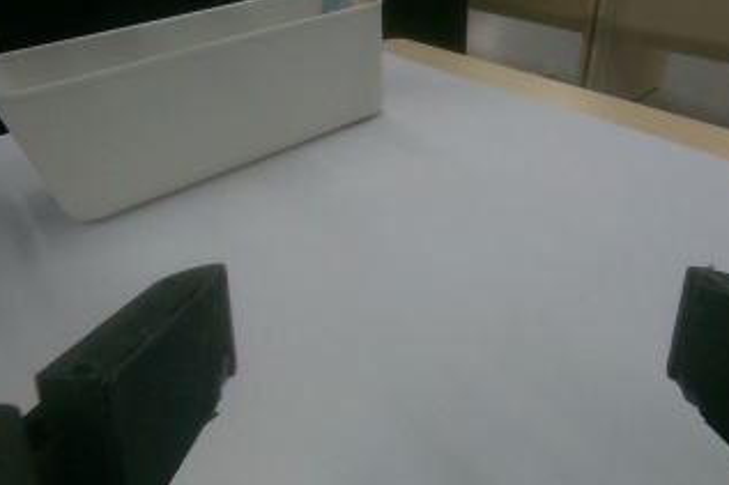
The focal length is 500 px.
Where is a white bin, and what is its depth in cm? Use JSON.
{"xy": [146, 106], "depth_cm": 31.8}
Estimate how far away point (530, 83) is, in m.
0.53
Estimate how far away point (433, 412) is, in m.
0.21
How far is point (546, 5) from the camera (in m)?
1.77
